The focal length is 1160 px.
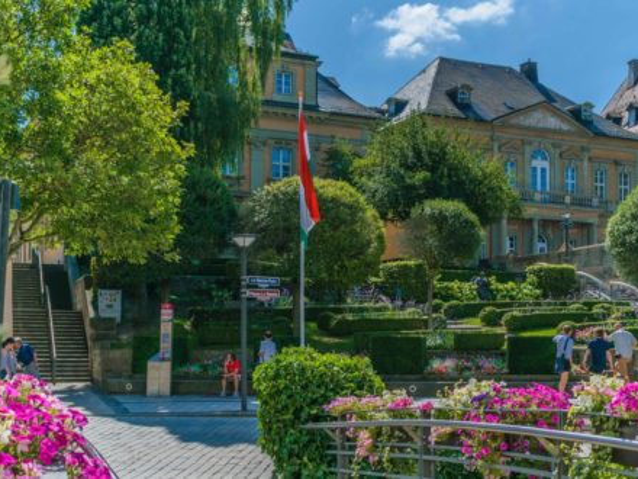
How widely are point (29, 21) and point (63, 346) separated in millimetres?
12577

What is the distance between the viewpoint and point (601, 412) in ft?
31.7

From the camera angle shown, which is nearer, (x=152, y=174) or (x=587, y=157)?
(x=152, y=174)

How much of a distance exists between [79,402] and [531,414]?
17.2 m

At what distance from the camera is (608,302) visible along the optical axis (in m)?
48.0

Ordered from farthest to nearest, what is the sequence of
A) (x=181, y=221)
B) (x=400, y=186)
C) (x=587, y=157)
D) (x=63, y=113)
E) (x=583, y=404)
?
(x=587, y=157)
(x=400, y=186)
(x=181, y=221)
(x=63, y=113)
(x=583, y=404)

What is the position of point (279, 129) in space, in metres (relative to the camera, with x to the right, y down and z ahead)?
(-2.11, -5.81, 61.75)

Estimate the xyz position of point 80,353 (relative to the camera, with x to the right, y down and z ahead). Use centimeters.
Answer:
(-681, 325, 3352)

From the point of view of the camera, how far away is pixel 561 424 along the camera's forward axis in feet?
35.4

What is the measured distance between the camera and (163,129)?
26.7 meters

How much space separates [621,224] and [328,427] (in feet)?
96.4

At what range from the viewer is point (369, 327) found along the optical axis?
37.3m

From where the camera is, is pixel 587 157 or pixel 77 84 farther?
pixel 587 157

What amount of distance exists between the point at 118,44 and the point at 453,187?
29.2m

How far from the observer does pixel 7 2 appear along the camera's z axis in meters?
22.9

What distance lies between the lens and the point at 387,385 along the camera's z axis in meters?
29.1

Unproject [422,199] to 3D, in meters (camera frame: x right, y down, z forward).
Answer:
(4.74, -1.82, 52.94)

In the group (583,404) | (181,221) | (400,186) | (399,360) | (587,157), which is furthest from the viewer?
(587,157)

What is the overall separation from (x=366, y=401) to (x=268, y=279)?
11.8 metres

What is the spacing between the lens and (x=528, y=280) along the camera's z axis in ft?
177

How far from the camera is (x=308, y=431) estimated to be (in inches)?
494

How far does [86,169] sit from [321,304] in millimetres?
19747

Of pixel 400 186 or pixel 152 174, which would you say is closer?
pixel 152 174
